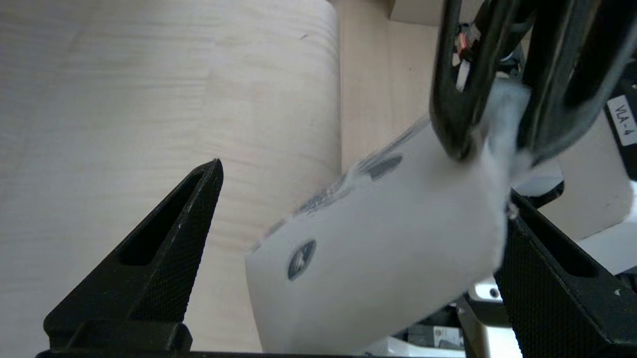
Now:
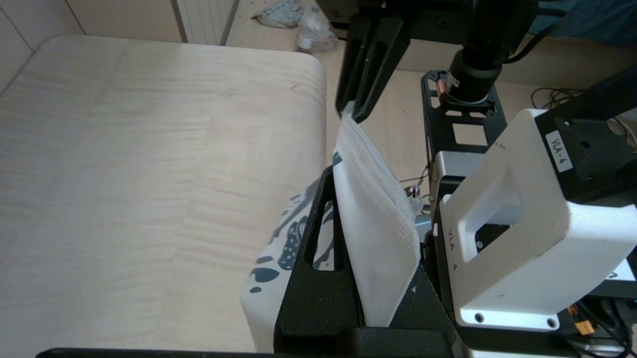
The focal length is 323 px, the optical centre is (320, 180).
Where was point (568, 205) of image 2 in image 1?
[632, 185]
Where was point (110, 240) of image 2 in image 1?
[97, 216]
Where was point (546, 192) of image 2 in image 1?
[601, 168]
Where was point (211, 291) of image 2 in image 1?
[217, 275]
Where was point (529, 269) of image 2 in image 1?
hidden
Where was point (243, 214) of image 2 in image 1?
[250, 186]
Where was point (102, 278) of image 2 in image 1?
[91, 259]
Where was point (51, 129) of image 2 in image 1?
[18, 82]
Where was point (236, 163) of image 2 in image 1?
[240, 126]
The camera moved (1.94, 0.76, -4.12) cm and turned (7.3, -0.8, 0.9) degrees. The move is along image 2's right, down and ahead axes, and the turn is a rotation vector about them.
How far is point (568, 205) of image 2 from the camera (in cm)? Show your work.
Match in image 1: (632, 185)
Lens distortion: small
With the camera's turn undone = (632, 185) rotated by (-7.3, 0.8, -0.9) degrees = (644, 222)
Parallax in x = 644 - 568 = 76 px
Pixels from centre = 644 - 320 = 324 px
Depth = (focal length * move right - pixels from centre * move ahead) / parallax = (323 * 1.94 - 324 * (-4.12)) / 76 = (626.62 - (-1334.88)) / 76 = 1961.5 / 76 = 25.8 cm
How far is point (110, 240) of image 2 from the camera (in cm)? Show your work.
Match in image 1: (97, 216)
Lens distortion: small
With the camera's turn undone = (97, 216) rotated by (-7.3, 0.8, -0.9) degrees = (99, 261)
Parallax in y = 261 - 240 = 21 px
Pixels from centre = 261 - 180 = 81 px
Depth = (focal length * move down - pixels from centre * move ahead) / parallax = (323 * 0.76 - 81 * (-4.12)) / 21 = (245.48 - (-333.72)) / 21 = 579.2 / 21 = 27.6 cm
